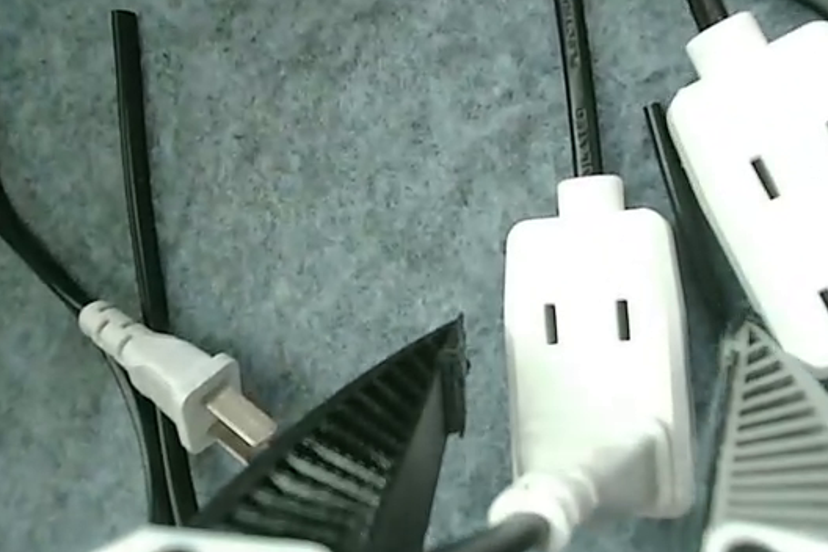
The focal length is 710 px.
Prompt: depth check: the slim socket at (588, 326) vs the loose plug at (188, 389), which is farther
A) the loose plug B) the slim socket
Response: A

Prompt: Any idea how wide the slim socket at (588, 326) is?
A) 29 millimeters B) 49 millimeters
Response: A

Prompt: How long is the slim socket at (588, 326) at its longest point?
A) 55 millimeters B) 81 millimeters C) 119 millimeters
Response: A

